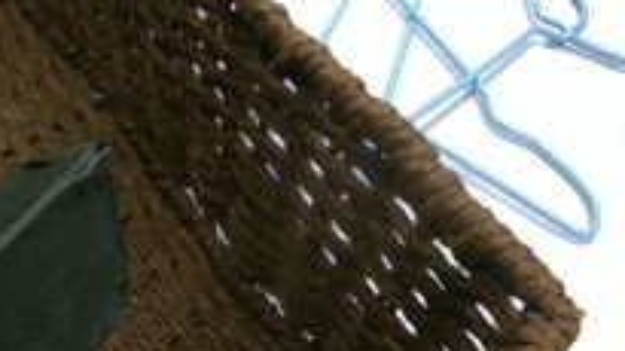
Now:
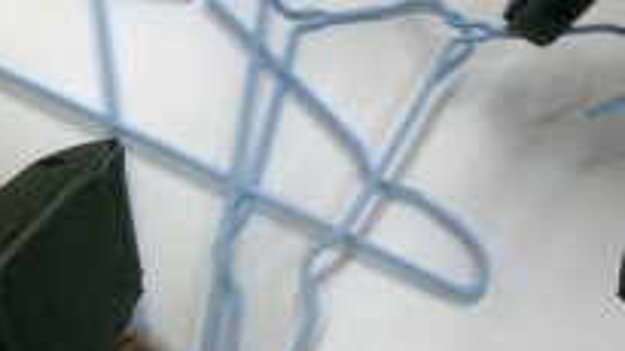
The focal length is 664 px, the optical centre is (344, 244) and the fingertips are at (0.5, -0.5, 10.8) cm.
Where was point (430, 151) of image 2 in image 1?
[536, 109]
